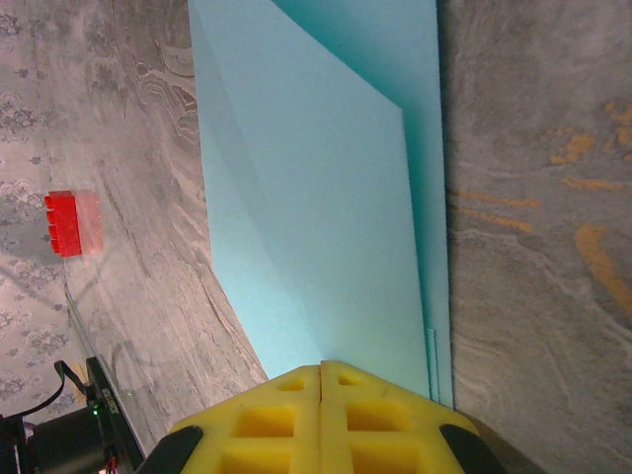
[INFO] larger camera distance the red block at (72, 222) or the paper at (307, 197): The red block.
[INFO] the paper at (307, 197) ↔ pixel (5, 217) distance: 616 mm.
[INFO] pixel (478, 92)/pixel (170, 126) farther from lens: Pixel (170, 126).
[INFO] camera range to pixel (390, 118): 69 mm.
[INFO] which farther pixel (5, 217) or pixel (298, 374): Pixel (5, 217).
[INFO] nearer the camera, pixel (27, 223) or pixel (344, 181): Pixel (344, 181).
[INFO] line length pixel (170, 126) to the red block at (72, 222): 306 mm.
